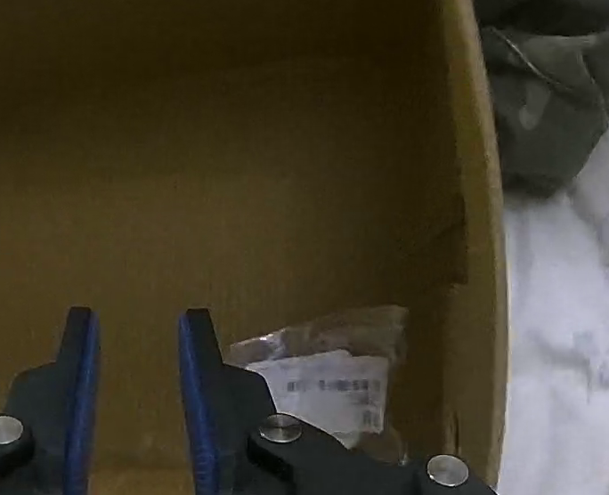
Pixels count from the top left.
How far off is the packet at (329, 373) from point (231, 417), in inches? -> 4.9
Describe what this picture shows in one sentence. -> A gripper with dark, blue-lined jaws reaches into a brown cardboard box holding a clear plastic packet with a white label, with dark and white fabric outside the box on the right.
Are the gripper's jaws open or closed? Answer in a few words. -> They are open.
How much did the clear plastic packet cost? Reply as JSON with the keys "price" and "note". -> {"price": null, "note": "The price can't be told from the photo."}
